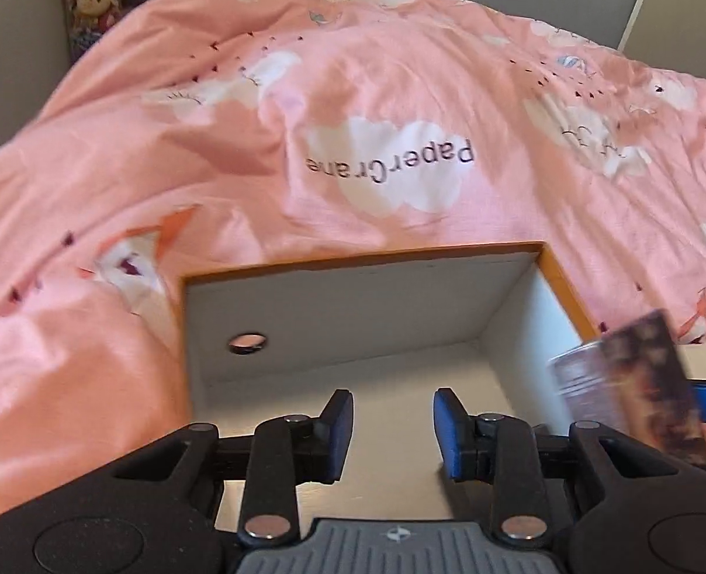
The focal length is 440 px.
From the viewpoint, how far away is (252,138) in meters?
0.415

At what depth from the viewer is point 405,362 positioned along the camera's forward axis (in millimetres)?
316

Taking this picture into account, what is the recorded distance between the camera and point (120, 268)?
0.939 feet

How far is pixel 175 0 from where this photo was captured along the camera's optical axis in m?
0.551

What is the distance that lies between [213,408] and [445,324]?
0.558ft

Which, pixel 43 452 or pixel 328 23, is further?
pixel 328 23

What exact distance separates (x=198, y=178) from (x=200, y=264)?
0.319 feet

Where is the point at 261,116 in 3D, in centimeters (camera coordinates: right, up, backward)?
(-10.2, 18.5, -44.1)

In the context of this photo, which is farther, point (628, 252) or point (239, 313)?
point (628, 252)

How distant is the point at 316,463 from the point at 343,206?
31.4 centimetres

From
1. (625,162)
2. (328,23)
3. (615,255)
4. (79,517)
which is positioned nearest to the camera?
(79,517)

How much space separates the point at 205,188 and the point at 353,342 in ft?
0.635

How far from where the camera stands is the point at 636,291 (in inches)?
14.23

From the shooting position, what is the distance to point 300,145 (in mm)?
410

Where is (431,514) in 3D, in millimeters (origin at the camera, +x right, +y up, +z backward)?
(47, -146, -248)

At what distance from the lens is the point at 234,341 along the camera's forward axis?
0.248 metres

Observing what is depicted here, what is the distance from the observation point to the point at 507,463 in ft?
0.251
